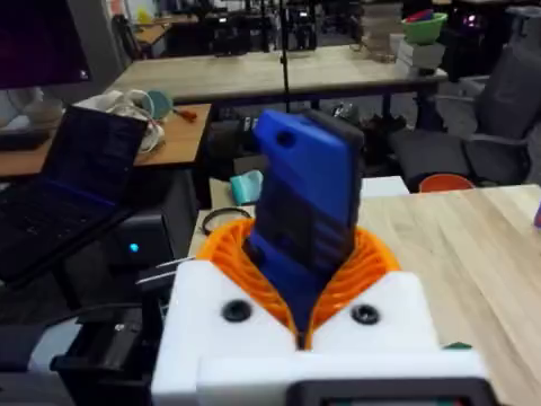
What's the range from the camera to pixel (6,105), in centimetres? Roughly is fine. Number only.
231
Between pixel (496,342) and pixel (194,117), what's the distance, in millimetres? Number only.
1342
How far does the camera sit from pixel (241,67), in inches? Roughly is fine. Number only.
90
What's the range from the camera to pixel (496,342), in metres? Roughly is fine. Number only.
0.56
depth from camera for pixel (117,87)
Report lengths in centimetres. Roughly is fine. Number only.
210
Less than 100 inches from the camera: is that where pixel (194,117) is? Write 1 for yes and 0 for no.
1
